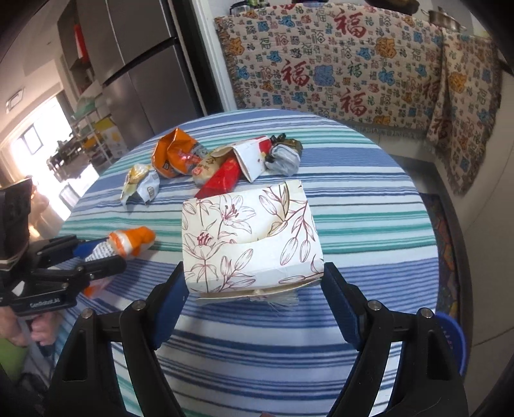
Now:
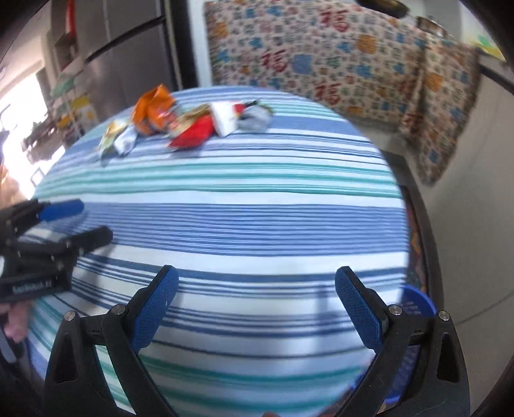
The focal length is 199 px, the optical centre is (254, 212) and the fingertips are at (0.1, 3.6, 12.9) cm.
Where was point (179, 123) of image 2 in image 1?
[203, 167]
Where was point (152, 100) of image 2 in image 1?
[171, 144]
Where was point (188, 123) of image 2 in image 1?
[212, 169]
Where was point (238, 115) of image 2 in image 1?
[265, 156]
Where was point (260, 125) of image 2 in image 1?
[289, 167]
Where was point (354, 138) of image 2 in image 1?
[389, 171]
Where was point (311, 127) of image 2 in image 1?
[343, 161]
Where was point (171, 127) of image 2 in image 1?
[194, 173]
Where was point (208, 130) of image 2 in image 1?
[234, 178]
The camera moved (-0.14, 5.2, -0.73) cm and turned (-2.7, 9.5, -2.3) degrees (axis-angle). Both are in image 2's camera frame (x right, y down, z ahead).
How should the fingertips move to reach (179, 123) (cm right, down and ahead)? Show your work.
Same point in image 1: (203, 167)
Lens distortion: too large to triangulate
Depth by eye: about 24.9 cm
Right of the camera: about -10.8 cm
Down from the camera: about -12.7 cm
Offset = (right, down, depth) - fingertips = (-10.8, -12.7, 24.9) - (0.1, 3.6, 12.9) = (-10.9, -16.3, 12.0) cm
Between the fingers? no
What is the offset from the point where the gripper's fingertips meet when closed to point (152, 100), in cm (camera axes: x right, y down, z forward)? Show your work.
Same point in image 1: (171, 144)
Lens distortion: too large to triangulate
Depth by eye: about 21.9 cm
Right of the camera: about -14.4 cm
Down from the camera: about -15.7 cm
Offset = (right, down, depth) - fingertips = (-14.4, -15.7, 21.9) - (0.1, 3.6, 12.9) = (-14.5, -19.3, 9.0) cm
Between the fingers? no
